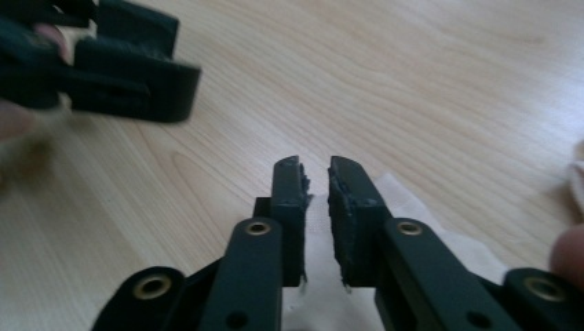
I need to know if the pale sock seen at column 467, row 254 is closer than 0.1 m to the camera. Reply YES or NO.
NO.
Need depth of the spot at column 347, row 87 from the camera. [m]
0.191
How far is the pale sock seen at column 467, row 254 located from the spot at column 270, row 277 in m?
0.116
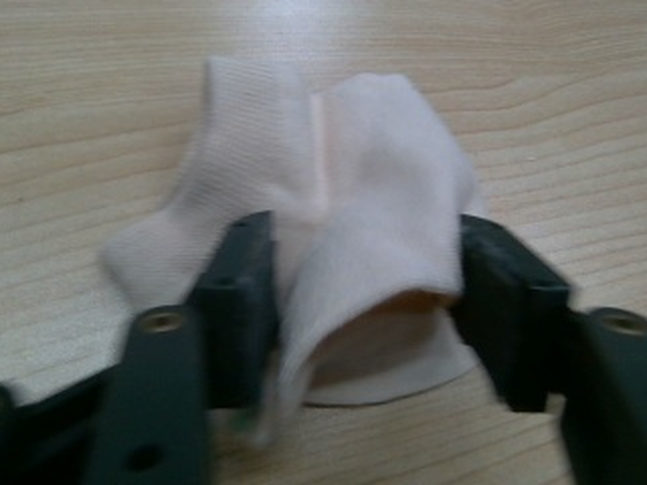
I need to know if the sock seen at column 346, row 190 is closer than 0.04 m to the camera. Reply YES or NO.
NO.
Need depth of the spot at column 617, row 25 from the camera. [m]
0.187
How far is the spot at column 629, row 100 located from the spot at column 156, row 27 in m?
0.174
